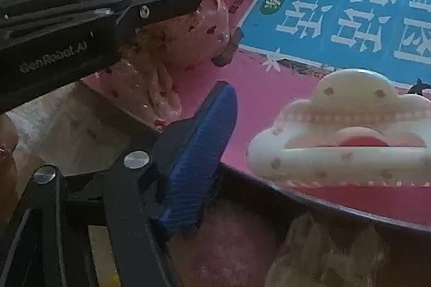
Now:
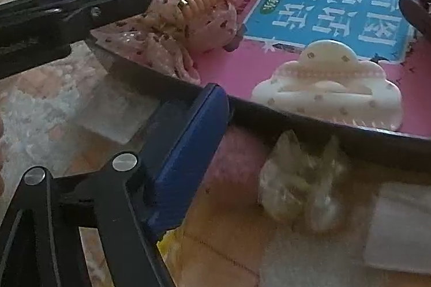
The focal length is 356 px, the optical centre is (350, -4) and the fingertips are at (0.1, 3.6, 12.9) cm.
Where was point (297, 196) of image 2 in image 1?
out of view
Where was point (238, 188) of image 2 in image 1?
out of view
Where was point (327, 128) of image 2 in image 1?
[358, 220]
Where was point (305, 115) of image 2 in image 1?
[326, 191]
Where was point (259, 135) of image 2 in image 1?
[262, 215]
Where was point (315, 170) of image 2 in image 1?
[343, 272]
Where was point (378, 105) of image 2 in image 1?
out of view
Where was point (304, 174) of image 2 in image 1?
[326, 278]
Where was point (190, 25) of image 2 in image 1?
[167, 30]
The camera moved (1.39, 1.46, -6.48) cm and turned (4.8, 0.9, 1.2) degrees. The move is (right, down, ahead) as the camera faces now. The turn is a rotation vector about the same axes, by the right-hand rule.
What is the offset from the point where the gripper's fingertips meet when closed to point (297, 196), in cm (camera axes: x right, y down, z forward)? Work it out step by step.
Same point in image 1: out of view, so can't triangulate
Depth by eye: about 13.2 cm
Right of the camera: about -2.3 cm
Down from the camera: about 8.5 cm
Offset = (right, down, depth) - fingertips = (-2.3, 8.5, 13.2) - (0.1, 3.6, 12.9) = (-2.4, 4.9, 0.3) cm
Between the fingers? no
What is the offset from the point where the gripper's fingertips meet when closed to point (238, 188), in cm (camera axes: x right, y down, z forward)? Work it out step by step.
Same point in image 1: out of view, so can't triangulate
Depth by eye: about 13.4 cm
Right of the camera: about -4.9 cm
Down from the camera: about 8.4 cm
Offset = (right, down, depth) - fingertips = (-4.9, 8.4, 13.4) - (0.1, 3.6, 12.9) = (-5.0, 4.8, 0.5) cm
Between the fingers? no
